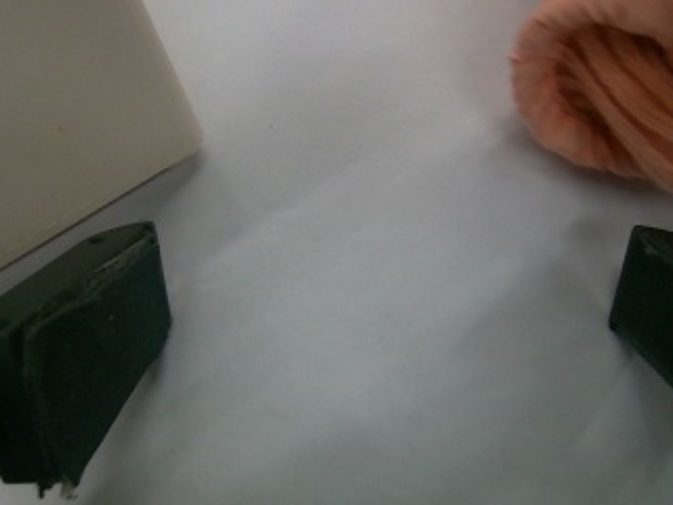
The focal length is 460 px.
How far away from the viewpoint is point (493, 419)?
3.47 inches

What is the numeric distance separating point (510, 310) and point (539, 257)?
1.5 centimetres

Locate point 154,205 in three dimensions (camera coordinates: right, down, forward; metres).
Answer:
(-0.042, -0.011, 0.109)

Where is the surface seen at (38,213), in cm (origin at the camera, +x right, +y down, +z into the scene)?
(-6.2, -0.8, 9.9)

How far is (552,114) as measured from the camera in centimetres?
10.0

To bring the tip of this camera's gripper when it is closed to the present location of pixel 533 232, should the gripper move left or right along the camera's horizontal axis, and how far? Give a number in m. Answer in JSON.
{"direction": "right", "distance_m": 0.030}

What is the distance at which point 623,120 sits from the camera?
3.63 inches

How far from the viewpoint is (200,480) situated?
0.09m

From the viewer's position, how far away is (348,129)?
116mm

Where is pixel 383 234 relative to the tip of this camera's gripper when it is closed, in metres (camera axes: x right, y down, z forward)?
(-0.005, -0.006, -0.006)

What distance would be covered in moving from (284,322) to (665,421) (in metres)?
0.07

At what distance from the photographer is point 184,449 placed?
88mm

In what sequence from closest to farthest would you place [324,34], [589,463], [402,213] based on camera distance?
[589,463], [402,213], [324,34]

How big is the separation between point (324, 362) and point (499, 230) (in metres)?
0.05

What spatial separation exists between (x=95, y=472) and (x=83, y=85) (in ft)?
0.22

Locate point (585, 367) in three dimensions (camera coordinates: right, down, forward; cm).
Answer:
(5.2, 2.4, 9.2)

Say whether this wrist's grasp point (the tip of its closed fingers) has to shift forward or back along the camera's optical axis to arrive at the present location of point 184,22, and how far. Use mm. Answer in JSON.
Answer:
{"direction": "forward", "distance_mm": 21}

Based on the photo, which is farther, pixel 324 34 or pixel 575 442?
pixel 324 34

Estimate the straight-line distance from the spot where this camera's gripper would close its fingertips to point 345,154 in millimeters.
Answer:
29

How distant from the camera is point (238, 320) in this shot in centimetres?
9.7

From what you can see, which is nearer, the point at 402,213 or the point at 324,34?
the point at 402,213

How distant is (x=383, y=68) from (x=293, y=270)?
63 millimetres

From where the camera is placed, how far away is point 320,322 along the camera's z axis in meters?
0.10

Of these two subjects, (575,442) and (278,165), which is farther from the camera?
(278,165)

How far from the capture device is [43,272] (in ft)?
0.23

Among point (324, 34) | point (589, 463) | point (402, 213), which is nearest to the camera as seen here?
point (589, 463)

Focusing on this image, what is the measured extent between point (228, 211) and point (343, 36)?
6.2 centimetres
